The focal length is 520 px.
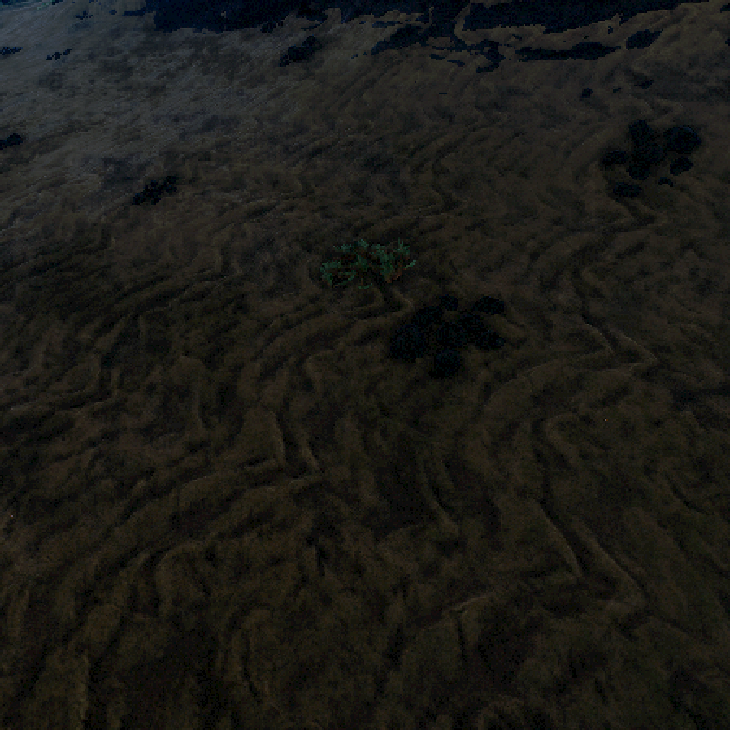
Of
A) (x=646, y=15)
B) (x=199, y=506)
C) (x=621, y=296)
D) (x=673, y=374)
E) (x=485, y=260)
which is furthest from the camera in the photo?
(x=646, y=15)

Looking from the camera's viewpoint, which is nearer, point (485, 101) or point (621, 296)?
point (621, 296)

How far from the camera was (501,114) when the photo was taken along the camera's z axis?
5.18m

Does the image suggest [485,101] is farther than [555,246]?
Yes

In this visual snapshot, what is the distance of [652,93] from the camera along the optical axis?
482 cm

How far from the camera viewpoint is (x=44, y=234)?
475 cm

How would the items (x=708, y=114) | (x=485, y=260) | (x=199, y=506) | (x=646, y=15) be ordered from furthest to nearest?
(x=646, y=15)
(x=708, y=114)
(x=485, y=260)
(x=199, y=506)

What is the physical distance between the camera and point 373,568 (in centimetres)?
230

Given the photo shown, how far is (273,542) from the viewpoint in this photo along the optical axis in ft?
7.84

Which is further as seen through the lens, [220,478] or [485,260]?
[485,260]

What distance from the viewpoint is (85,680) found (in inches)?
76.4

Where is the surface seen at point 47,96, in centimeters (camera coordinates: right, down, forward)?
(-563, -475, 836)

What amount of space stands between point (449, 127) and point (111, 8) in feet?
39.2

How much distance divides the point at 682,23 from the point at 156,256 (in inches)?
214

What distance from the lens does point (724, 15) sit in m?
5.05

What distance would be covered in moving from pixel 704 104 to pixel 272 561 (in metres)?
4.97

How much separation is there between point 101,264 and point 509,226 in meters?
3.41

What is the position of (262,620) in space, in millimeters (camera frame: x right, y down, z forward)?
(-426, 1024, 2141)

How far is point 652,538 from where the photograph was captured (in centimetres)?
237

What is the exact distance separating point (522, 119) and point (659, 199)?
1.65 metres

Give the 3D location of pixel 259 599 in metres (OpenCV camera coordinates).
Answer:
(-0.46, 0.97, 2.22)

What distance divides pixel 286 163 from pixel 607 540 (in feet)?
15.2

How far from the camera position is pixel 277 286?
12.7ft
